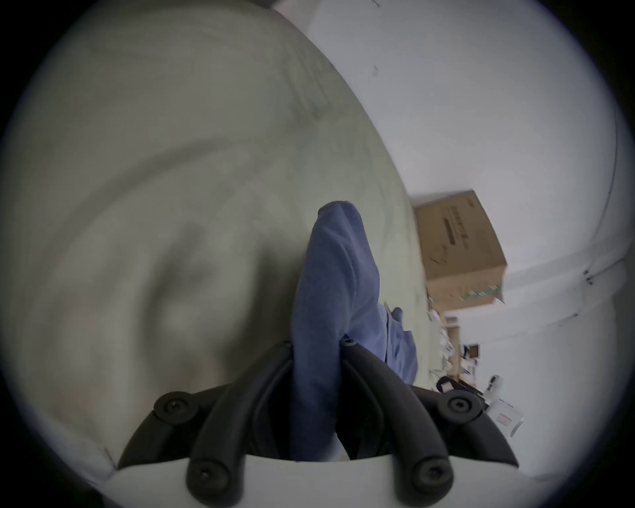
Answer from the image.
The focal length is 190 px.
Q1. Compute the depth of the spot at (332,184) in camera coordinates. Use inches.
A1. 9.2

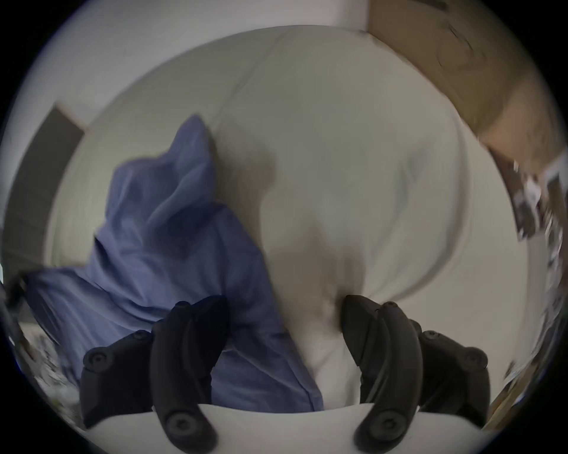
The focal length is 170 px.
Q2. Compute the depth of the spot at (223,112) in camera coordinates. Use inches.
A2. 5.2

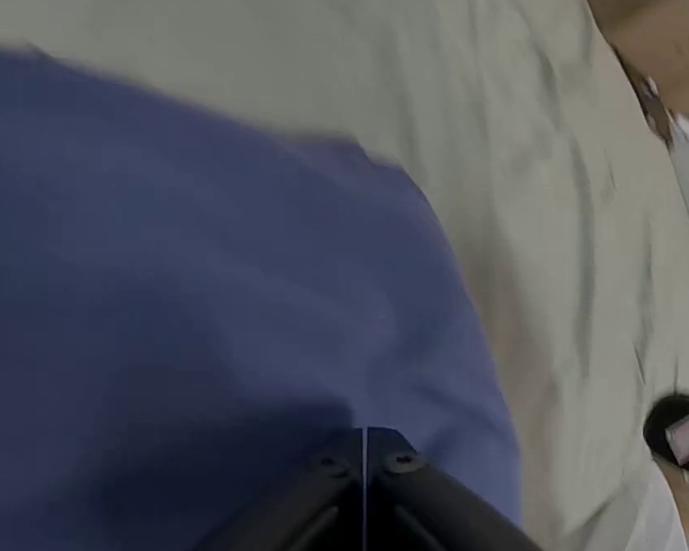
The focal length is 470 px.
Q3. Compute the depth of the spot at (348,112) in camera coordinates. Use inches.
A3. 8.2

